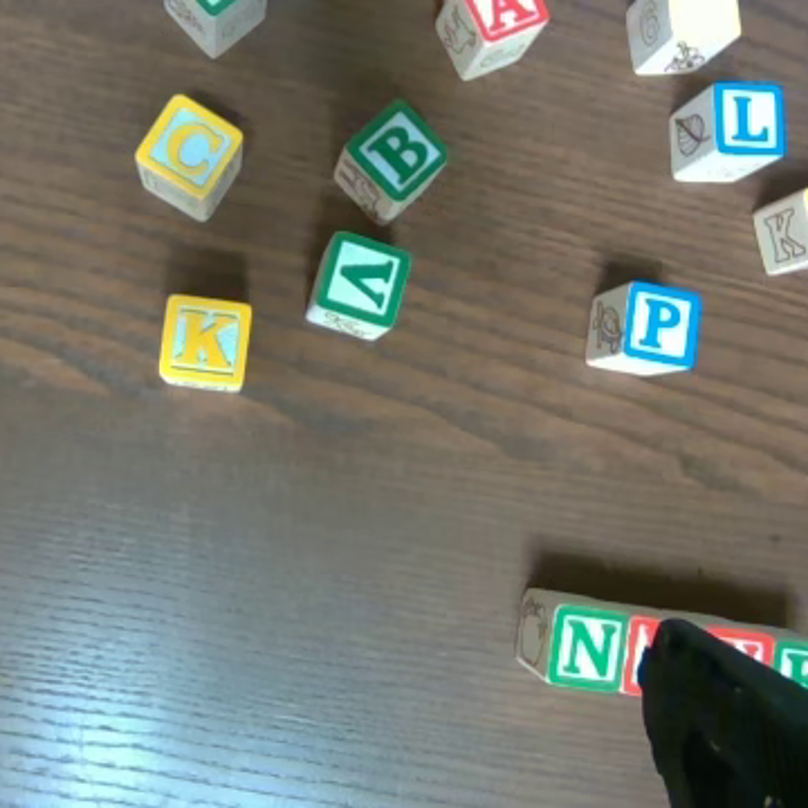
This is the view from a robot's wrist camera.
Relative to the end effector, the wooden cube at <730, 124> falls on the right.
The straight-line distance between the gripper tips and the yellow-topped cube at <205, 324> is 18.0 centimeters.
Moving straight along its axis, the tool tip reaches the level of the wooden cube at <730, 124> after 23.9 centimeters.
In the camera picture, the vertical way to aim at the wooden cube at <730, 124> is up.
